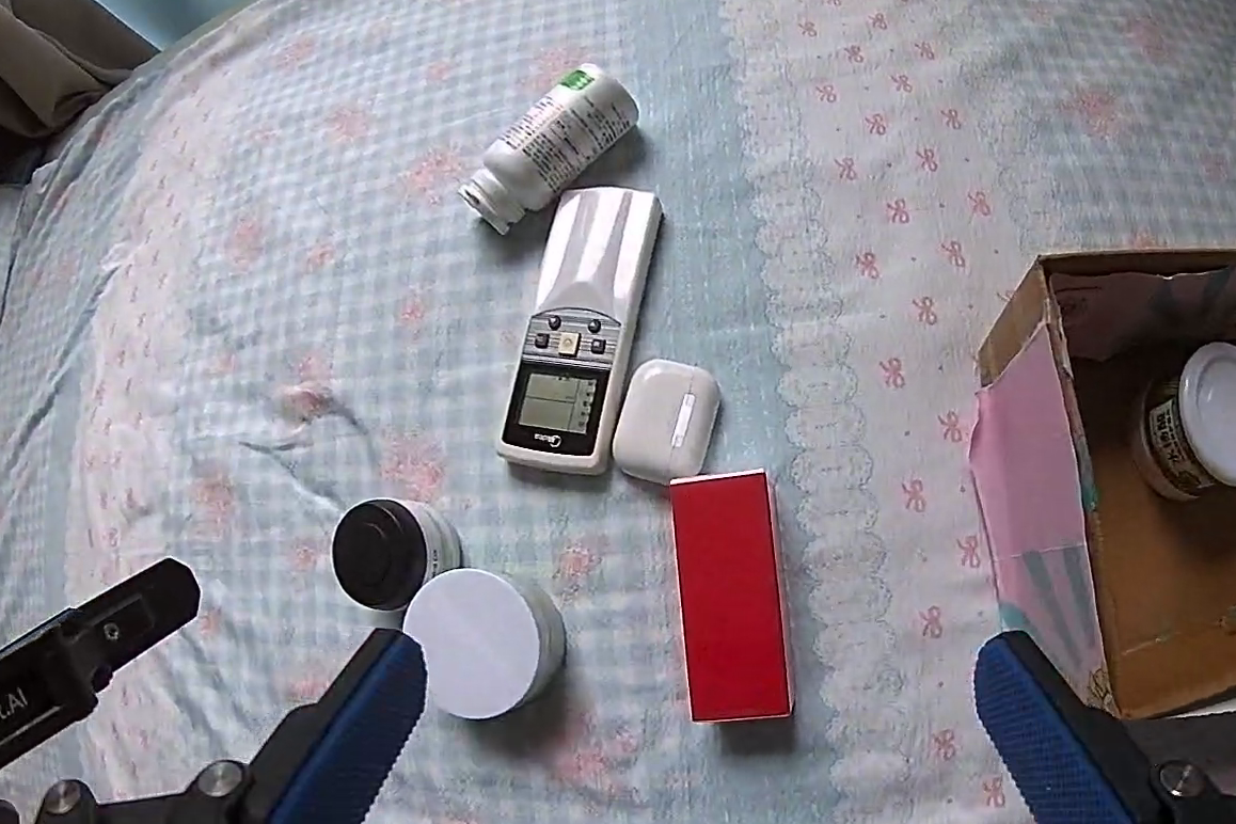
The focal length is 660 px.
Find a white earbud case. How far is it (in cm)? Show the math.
Location: (667, 421)
Opposite edges: (651, 481), (681, 363)
Span in the image = √((681 − 651)² + (481 − 363)²) = 122 px
Physical span ≈ 5.8 cm
Depth = focal length × physical span ÷ span in the image = 660 × 5.8 ÷ 122 = 31.4 cm
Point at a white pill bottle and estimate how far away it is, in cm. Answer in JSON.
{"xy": [552, 148], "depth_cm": 32.3}
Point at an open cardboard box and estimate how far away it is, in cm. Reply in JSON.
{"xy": [1026, 353], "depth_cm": 23.3}
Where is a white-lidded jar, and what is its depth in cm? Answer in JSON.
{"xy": [486, 658], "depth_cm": 27.0}
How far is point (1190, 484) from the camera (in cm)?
24.9
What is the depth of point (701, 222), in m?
0.344
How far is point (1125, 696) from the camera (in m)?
0.196
